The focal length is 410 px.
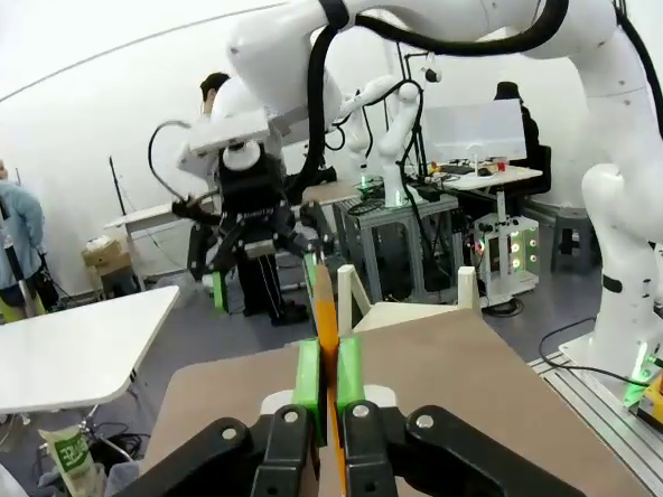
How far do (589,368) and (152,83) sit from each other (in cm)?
418.0

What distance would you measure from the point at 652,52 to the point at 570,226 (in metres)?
1.454

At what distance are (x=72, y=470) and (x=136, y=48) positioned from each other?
12.574ft

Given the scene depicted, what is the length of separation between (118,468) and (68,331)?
79.6cm

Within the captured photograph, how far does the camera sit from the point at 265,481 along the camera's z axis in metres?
0.086

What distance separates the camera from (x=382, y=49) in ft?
11.939

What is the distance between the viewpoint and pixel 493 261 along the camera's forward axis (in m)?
2.615

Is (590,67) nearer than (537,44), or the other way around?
(537,44)

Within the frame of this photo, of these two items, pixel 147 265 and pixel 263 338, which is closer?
pixel 263 338

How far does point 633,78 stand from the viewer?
1.466 feet

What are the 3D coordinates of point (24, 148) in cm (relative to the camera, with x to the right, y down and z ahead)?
(-339.6, -112.9, 349.1)

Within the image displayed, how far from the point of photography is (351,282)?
131.2 cm

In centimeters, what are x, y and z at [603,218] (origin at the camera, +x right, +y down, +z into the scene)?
(47.9, -5.5, 60.6)

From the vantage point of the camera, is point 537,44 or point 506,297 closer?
point 537,44

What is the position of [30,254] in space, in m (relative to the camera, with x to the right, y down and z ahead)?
(-1.855, 0.028, 2.028)

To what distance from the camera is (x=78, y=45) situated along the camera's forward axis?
11.136ft

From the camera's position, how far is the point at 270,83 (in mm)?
437

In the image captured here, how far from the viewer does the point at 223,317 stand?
3189 millimetres

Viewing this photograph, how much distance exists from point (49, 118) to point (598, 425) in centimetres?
487.0

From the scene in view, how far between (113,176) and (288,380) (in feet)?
12.664

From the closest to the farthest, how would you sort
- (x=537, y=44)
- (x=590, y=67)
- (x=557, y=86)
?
(x=537, y=44) → (x=590, y=67) → (x=557, y=86)

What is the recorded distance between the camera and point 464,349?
0.652m

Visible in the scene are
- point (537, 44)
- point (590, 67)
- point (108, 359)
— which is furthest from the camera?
point (108, 359)
